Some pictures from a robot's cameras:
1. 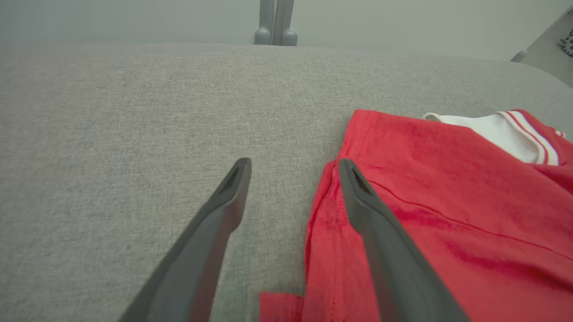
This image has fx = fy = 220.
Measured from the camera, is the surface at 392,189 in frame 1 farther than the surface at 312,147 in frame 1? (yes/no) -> no
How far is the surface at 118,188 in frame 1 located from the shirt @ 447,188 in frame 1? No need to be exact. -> 0.22 metres
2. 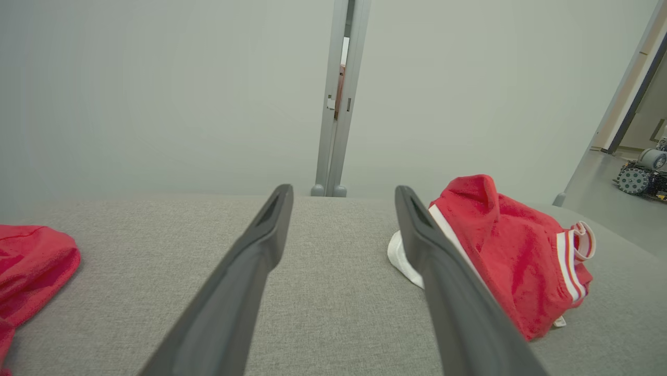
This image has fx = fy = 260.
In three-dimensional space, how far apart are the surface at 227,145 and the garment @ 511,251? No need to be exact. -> 0.63 metres
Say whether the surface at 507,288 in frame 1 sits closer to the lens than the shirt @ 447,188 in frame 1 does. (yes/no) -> yes
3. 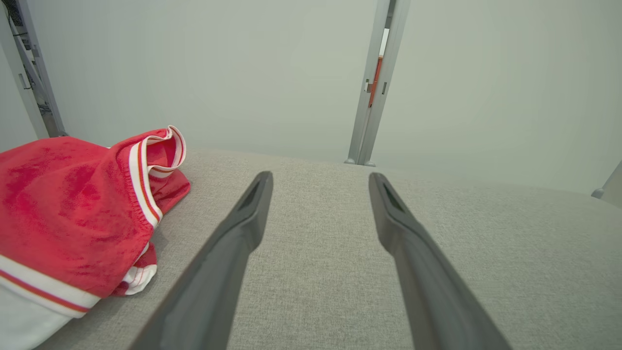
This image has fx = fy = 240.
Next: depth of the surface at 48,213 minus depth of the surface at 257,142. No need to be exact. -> -0.62 metres
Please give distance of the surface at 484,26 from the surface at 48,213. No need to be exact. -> 0.90 metres
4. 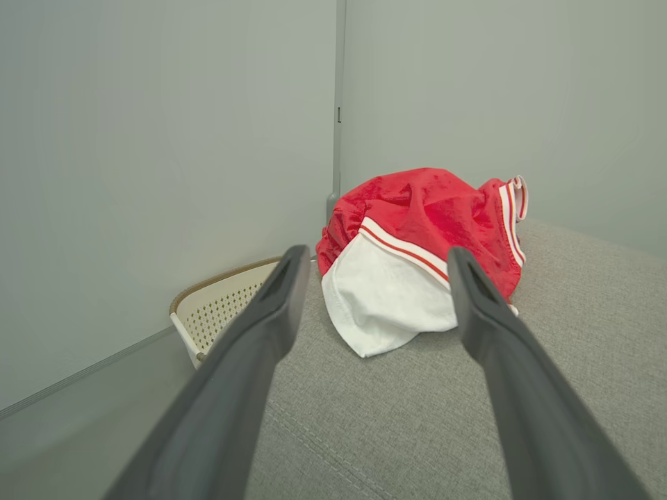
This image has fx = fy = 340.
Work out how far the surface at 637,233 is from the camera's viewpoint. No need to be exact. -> 0.66 metres
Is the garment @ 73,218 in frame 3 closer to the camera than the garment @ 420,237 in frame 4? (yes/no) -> yes
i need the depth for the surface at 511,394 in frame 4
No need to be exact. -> 0.06 metres
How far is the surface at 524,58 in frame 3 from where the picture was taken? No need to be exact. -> 0.65 metres
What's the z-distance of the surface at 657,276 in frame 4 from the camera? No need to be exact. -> 0.35 metres
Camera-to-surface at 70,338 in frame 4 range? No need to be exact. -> 0.55 metres
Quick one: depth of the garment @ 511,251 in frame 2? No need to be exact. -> 0.26 metres
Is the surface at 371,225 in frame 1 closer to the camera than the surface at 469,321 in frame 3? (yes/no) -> no
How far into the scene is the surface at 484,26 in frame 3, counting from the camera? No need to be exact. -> 0.62 metres
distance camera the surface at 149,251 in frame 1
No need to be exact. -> 0.12 metres
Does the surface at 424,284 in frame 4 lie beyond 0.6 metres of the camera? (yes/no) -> no
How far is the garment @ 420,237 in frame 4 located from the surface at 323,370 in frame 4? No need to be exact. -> 0.14 metres
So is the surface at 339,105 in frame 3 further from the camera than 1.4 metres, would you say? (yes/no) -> no
